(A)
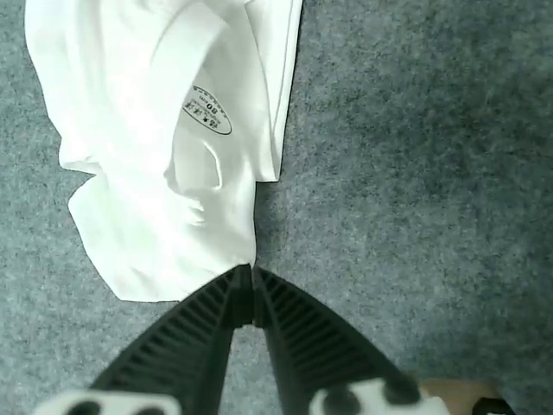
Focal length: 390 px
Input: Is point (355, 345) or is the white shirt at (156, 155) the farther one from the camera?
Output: The white shirt at (156, 155).
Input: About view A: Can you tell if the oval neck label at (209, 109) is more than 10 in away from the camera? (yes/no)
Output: No.
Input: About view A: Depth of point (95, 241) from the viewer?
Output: 7.2 in.
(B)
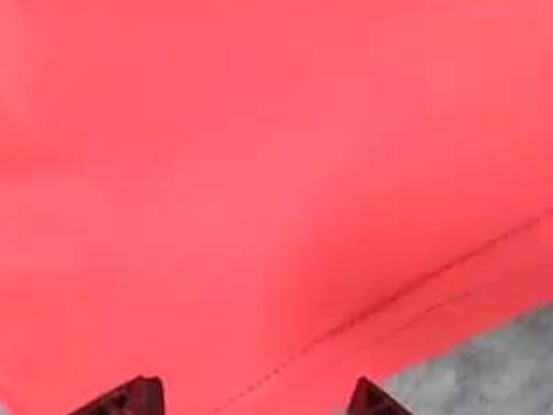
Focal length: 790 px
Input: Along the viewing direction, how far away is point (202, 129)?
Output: 6.4 in.
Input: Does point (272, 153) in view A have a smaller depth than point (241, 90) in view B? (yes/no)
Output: No.
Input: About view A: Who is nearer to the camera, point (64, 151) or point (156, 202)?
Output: Point (156, 202).
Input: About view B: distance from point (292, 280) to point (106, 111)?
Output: 2.1 in.
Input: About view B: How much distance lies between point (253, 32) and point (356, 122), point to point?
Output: 1.1 in.
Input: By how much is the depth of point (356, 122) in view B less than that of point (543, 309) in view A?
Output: 1.6 in.
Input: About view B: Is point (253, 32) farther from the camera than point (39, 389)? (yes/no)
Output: No.
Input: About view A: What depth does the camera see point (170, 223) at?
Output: 7.0 in.
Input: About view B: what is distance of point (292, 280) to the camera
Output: 6.9 in.
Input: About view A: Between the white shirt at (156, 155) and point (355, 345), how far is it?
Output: 4.2 in.
